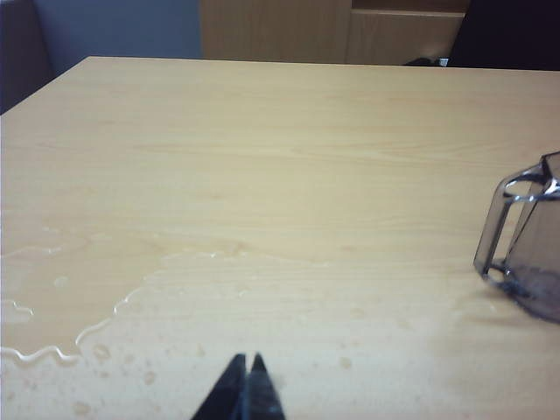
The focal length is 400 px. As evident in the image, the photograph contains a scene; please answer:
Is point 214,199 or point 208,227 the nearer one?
point 208,227

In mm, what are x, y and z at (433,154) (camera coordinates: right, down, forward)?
(183, -71, 498)

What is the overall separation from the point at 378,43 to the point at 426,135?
99.8 cm

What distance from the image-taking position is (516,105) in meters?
0.658

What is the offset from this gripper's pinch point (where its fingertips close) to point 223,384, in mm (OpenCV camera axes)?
(-4, -1, -11)

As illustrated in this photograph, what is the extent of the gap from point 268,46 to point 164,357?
1359mm

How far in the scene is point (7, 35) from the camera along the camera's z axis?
1573 millimetres

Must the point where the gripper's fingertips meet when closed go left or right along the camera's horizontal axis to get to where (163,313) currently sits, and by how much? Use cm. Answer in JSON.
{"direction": "left", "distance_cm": 7.7}

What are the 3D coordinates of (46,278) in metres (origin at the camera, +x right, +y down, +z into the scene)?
(-0.181, 0.051, 0.300)

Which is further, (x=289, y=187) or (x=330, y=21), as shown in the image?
(x=330, y=21)

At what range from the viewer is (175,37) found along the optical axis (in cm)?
173.3

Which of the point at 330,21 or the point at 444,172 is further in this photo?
the point at 330,21

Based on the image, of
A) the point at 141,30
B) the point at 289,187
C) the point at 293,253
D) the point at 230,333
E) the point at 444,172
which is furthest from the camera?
the point at 141,30

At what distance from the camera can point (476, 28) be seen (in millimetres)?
1298

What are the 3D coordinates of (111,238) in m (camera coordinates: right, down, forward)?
(-0.150, 0.023, 0.341)

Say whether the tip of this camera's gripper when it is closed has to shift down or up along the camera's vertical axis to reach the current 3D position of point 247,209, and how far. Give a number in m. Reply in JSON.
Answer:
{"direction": "up", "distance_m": 0.039}

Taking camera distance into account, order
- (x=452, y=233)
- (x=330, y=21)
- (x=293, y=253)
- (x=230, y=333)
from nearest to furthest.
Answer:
(x=230, y=333), (x=293, y=253), (x=452, y=233), (x=330, y=21)

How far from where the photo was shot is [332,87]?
0.700 meters

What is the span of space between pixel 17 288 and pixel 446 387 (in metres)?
0.300

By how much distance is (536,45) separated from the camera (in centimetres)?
116.2

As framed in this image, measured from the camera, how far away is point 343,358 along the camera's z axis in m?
0.253

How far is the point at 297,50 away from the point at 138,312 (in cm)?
132.7

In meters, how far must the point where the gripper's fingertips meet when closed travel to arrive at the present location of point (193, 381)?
0.162

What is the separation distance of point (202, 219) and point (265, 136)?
0.631 ft

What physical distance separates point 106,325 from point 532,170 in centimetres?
29.8

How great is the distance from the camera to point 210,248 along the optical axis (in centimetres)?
33.5

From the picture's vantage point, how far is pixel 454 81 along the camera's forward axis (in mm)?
752
